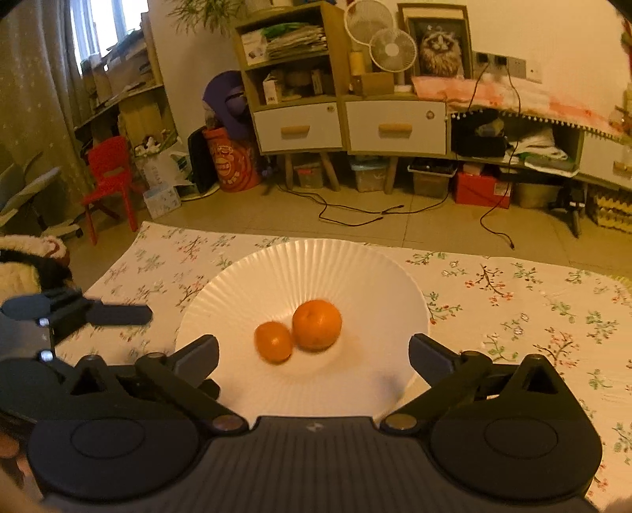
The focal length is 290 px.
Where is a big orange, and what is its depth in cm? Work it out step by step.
Position in the image: (316, 321)
Edges: (317, 299), (317, 351)
Span in the image = 351 - 299 = 52 px
Real span ~ 4.2 cm
Depth = focal length * real span / span in the image = 290 * 4.2 / 52 = 23.4 cm
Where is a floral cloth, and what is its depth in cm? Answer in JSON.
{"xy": [508, 309], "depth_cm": 23.5}
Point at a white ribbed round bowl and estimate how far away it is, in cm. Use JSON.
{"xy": [363, 375], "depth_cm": 20.3}
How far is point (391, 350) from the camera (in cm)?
20.8
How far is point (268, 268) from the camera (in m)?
0.299
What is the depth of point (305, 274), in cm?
29.5
